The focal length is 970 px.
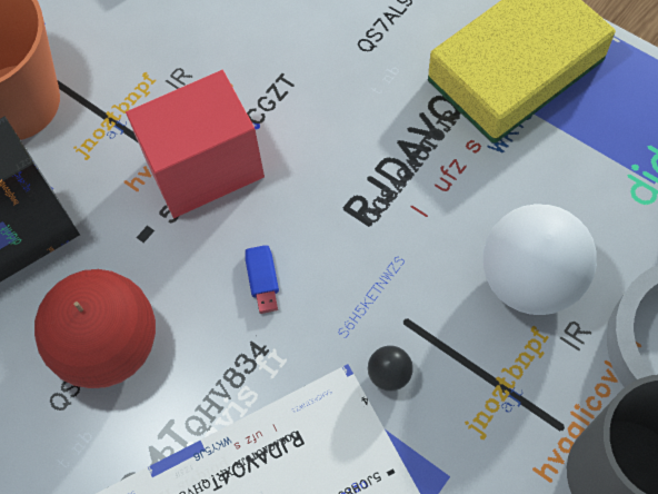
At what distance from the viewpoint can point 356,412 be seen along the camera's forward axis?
1.924ft

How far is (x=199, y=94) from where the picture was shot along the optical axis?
0.60m

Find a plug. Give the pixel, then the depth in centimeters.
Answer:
(262, 277), 61.5 centimeters

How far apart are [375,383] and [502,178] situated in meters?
0.17

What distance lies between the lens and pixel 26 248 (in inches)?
24.17

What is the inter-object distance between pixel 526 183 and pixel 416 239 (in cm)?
8.4

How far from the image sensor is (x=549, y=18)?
655mm

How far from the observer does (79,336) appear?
0.54 m

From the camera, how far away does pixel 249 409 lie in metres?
0.59

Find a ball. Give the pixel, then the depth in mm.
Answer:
(539, 259), 554 mm

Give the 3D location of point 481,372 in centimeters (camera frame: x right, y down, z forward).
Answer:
(9.3, 7.7, 59.4)

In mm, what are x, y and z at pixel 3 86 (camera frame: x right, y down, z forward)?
(-203, -100, 596)

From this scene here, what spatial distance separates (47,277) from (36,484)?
13.4 cm

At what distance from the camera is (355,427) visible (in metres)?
0.58

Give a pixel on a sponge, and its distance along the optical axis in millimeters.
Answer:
(519, 57), 644 millimeters

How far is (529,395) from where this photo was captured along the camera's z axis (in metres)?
0.59
